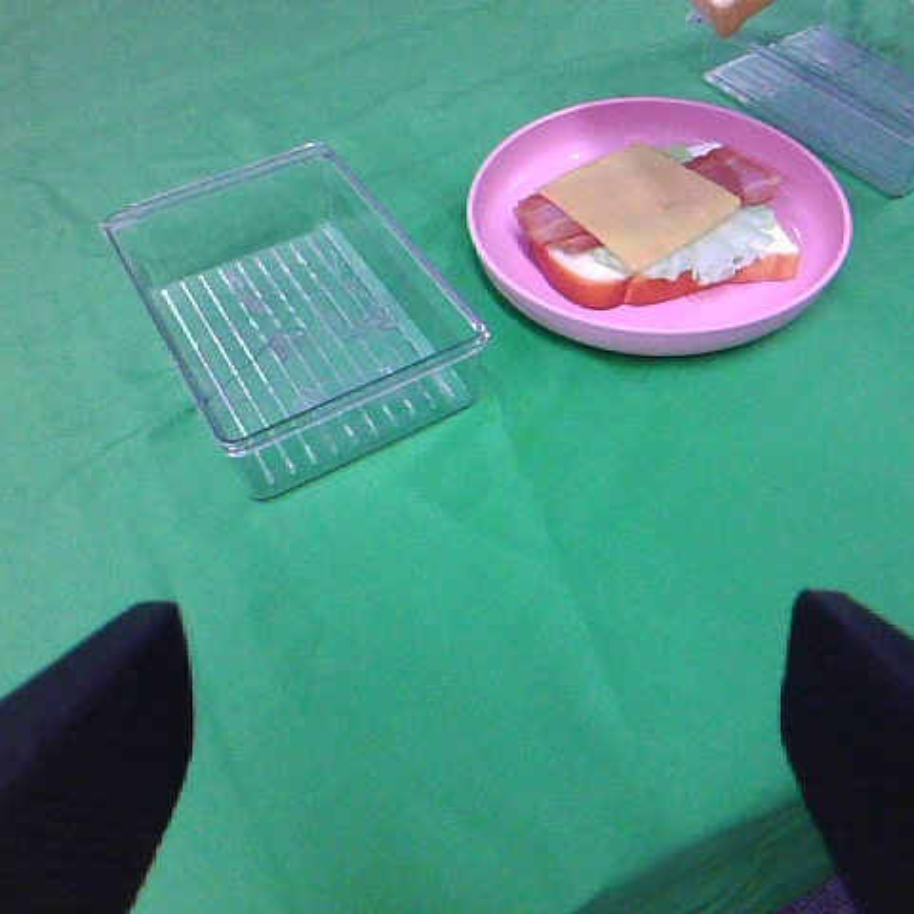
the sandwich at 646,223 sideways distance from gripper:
9.4 cm right
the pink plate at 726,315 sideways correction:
13.5 cm right
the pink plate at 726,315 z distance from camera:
50.3 cm
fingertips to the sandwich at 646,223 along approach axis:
41.3 cm
